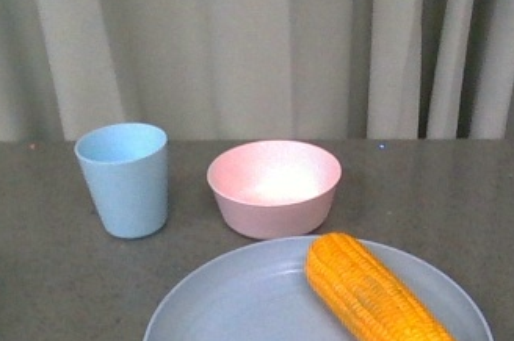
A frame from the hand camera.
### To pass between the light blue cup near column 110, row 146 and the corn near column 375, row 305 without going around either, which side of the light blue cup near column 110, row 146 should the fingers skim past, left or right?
right

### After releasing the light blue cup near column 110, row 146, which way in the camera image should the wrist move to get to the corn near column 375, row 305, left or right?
right

